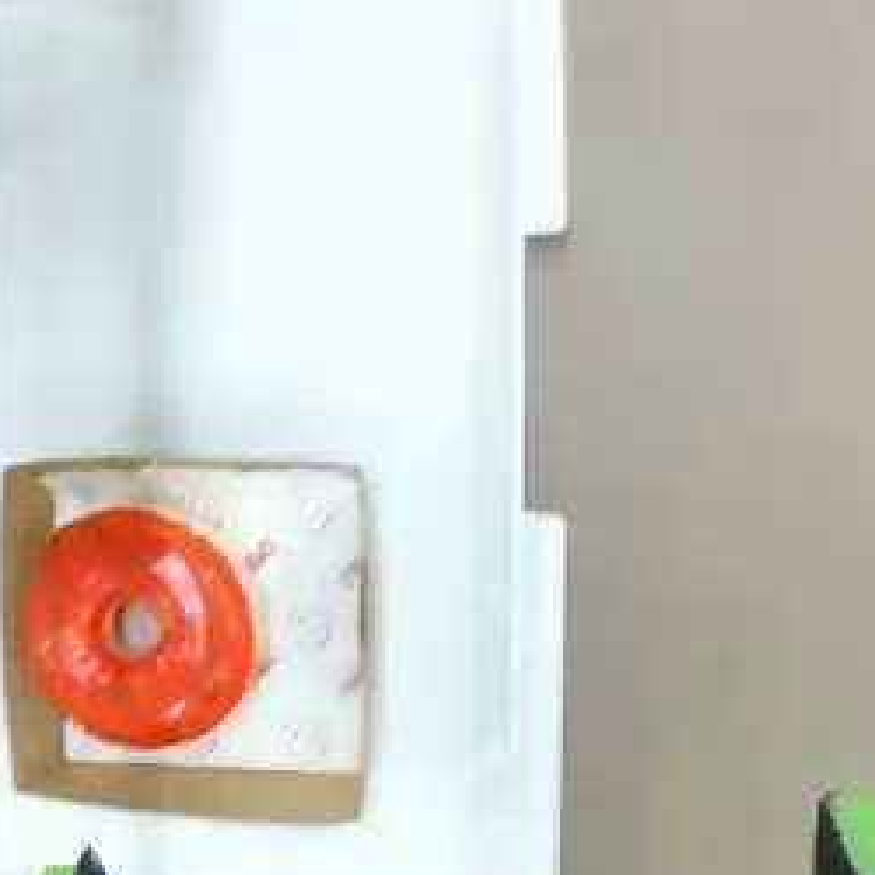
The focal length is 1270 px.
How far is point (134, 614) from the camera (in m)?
0.47
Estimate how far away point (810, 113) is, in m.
0.44
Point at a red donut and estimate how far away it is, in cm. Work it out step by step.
Position in the image: (138, 638)
Opposite edges: (31, 575), (250, 685)
Size in pixels = √((250 - 31)² + (685 - 575)²) = 245 px
True size ≈ 9.4 cm
Depth = focal length · true size / size in pixels = 1270 · 9.4 / 245 = 48.7 cm
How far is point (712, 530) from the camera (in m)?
0.46
